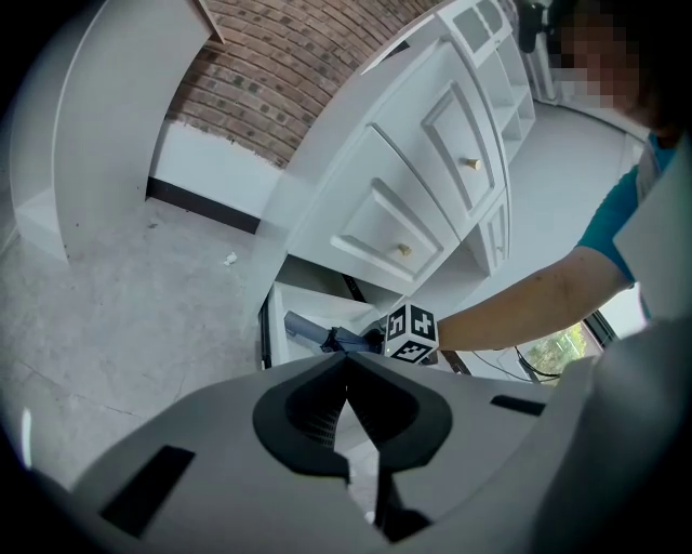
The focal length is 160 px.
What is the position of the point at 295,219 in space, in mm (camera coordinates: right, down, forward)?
(-74, -88, 243)

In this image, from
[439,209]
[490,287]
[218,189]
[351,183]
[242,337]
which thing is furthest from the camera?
[490,287]

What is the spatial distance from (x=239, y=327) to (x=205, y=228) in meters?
0.501

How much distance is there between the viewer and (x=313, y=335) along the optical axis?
322mm

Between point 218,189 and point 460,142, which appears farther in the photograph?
point 218,189

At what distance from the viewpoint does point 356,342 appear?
33.0 cm

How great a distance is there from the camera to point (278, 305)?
0.983 feet

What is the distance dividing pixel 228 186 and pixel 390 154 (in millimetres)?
755

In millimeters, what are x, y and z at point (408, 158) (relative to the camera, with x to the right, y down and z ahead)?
(99, -177, 206)

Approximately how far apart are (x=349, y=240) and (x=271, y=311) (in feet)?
0.657

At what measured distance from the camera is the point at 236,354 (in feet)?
1.084

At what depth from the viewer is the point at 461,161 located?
0.230 m

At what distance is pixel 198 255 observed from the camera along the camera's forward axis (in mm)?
460

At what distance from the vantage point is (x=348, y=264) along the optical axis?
30.6 cm

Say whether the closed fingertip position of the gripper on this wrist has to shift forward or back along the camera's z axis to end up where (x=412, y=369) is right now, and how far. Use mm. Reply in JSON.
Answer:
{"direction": "back", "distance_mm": 36}

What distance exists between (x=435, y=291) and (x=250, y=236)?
1083 millimetres

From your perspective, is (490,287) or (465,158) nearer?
(465,158)

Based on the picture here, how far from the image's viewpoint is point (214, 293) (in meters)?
0.410

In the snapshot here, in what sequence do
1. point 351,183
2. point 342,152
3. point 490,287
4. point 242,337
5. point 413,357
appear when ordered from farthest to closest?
point 490,287 > point 242,337 > point 413,357 > point 351,183 > point 342,152

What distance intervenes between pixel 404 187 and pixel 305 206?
0.162 meters

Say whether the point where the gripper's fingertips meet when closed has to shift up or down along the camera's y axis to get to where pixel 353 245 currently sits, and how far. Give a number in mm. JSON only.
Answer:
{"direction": "up", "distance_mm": 106}

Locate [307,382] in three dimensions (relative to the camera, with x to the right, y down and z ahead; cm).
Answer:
(-1.6, 4.9, 6.5)

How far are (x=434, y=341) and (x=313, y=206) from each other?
267mm

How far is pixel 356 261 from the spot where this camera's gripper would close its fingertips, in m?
0.213

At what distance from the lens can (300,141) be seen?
616 millimetres

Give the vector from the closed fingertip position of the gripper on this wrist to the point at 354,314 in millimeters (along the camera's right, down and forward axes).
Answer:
(28, 73, 405)

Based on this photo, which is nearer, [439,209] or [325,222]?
[325,222]
